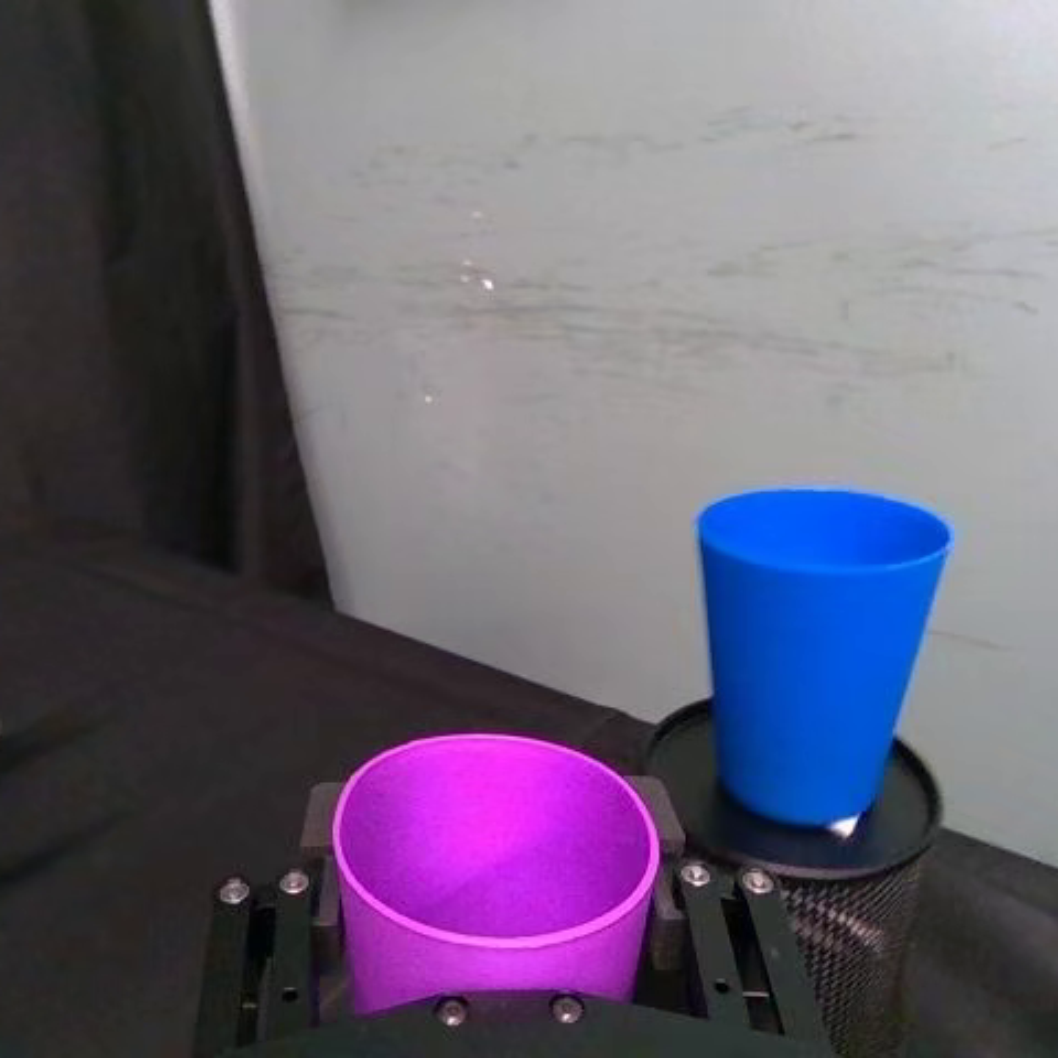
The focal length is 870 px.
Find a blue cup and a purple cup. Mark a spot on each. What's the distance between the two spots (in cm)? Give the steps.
Blue cup: at (818, 574), depth ≈ 20.4 cm
Purple cup: at (497, 854), depth ≈ 16.7 cm
Offset in the image plane ≈ 9.5 cm
Depth offset = 20.4 - 16.7 = 3.7 cm
Total distance = sqrt(offset in the image plane^2 + depth offset^2) = sqrt(9.5^2 + 3.7^2) = 10.2 cm
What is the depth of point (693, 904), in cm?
13.7
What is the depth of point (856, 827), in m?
0.239
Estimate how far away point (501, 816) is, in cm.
16.5
